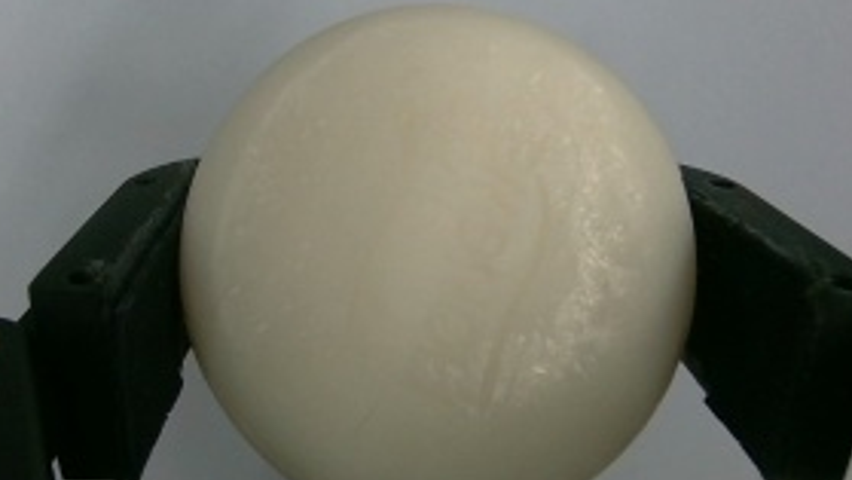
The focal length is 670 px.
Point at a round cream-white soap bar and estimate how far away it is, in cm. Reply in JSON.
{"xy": [441, 236], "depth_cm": 7.3}
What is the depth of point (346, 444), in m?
0.07
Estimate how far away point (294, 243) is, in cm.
7.4
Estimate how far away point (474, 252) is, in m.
0.07
